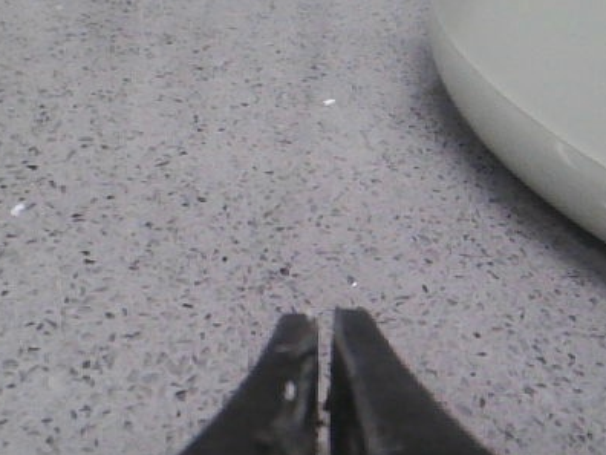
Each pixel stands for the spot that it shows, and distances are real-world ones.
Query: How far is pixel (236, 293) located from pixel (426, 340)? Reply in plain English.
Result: Going straight from pixel (236, 293) to pixel (426, 340) covers 4.9 centimeters.
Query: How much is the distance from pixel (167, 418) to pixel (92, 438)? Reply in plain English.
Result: Going straight from pixel (167, 418) to pixel (92, 438) covers 1.5 centimeters.
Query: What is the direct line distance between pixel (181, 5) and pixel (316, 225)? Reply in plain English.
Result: Between pixel (181, 5) and pixel (316, 225), the distance is 14.5 centimeters.
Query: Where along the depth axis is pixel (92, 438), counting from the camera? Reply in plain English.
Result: Measured from the camera, pixel (92, 438) is 15.1 centimeters away.
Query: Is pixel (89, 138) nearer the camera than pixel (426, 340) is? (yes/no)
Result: No.
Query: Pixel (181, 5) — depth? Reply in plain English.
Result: In this image, the depth of pixel (181, 5) is roughly 31.4 centimeters.
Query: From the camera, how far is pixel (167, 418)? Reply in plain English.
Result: The image puts pixel (167, 418) at a depth of 15.8 centimeters.
